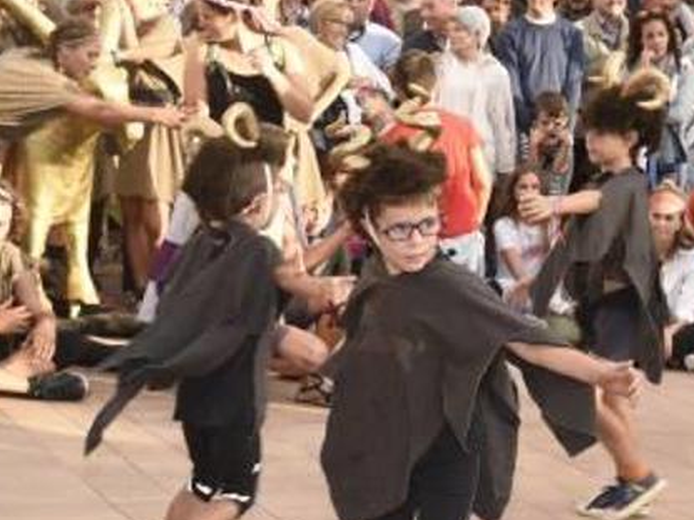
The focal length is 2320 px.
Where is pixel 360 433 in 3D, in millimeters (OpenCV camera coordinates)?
(35, 455, 6068)

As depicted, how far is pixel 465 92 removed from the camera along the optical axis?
12.2 meters

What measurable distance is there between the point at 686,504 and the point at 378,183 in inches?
118

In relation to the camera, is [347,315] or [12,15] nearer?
[347,315]

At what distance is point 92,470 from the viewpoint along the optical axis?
8877 mm

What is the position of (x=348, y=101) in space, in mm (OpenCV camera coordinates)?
(9, -822, 12037)

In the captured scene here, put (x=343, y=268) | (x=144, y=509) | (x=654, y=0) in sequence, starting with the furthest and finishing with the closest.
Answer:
1. (x=654, y=0)
2. (x=343, y=268)
3. (x=144, y=509)

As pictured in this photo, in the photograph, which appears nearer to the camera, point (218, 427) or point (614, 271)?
point (218, 427)

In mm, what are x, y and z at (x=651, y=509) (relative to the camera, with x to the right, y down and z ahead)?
(1107, 907, 8396)

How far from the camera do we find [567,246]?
8443 mm

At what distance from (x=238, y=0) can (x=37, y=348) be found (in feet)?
5.84

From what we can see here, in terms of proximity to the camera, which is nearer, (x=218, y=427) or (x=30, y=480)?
(x=218, y=427)

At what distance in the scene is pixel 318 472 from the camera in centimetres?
893

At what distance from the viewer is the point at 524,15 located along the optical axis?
13.0 meters

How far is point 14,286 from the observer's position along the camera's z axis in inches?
402

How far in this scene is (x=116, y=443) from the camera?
9.37 metres

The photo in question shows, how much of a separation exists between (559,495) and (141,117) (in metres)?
3.12

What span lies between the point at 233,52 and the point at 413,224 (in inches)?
180

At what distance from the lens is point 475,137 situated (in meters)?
11.3

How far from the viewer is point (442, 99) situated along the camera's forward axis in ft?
40.1

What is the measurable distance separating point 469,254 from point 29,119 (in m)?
2.19

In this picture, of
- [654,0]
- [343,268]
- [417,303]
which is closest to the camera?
[417,303]

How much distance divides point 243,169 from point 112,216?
20.7ft
